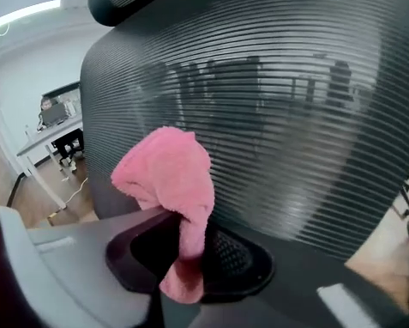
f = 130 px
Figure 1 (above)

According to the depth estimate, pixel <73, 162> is 149.4 cm from the camera.
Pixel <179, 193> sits 8.1 cm from the camera.
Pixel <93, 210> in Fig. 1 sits 96.9 cm from the camera.
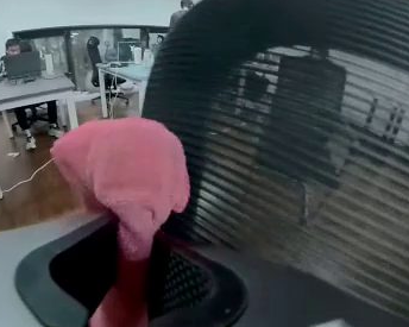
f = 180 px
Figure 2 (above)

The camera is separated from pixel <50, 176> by 109.6 cm.
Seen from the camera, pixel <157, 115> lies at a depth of 9.9 cm.
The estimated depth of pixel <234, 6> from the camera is 7.4 cm.
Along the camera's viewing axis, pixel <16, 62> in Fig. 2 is 78.8 cm out.
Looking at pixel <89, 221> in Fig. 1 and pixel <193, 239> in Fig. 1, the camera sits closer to pixel <193, 239> in Fig. 1.
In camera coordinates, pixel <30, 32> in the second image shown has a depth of 130.5 cm.
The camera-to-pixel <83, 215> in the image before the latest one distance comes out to 91.5 cm.
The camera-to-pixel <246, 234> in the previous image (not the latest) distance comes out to 7.7 cm.
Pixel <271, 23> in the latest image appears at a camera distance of 7.0 cm.
